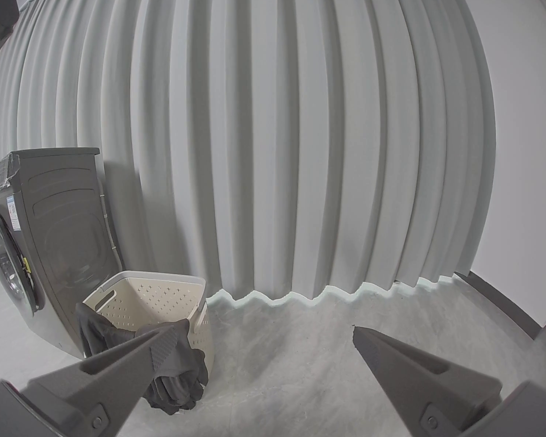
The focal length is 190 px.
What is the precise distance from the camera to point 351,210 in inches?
35.33

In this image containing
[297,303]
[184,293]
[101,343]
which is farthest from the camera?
[297,303]

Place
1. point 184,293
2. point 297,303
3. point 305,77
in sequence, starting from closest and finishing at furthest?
point 184,293 < point 305,77 < point 297,303

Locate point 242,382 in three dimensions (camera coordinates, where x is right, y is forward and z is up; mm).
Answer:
(-98, 517, -566)

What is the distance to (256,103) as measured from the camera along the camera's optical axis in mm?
766

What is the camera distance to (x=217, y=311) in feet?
2.880

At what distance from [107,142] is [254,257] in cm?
93.7

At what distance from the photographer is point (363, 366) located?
567mm

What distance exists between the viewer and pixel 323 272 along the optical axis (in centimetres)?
95.0

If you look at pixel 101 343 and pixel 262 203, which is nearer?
pixel 101 343

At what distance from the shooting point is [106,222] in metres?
0.675

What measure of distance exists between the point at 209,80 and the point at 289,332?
118.3 centimetres

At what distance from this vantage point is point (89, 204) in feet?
1.891

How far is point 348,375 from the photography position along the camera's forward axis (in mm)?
538

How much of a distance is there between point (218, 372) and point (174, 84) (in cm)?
121.7

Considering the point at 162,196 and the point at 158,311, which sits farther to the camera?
the point at 162,196

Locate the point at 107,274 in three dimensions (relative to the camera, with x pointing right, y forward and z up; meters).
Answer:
(-0.735, 0.651, -0.240)

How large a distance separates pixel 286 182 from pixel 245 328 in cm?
68.1

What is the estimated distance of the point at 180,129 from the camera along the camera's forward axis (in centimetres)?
73.8

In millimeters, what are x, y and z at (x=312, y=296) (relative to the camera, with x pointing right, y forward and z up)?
(212, 942, -406)

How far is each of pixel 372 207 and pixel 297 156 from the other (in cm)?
41.3

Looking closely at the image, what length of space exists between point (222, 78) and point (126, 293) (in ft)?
3.064
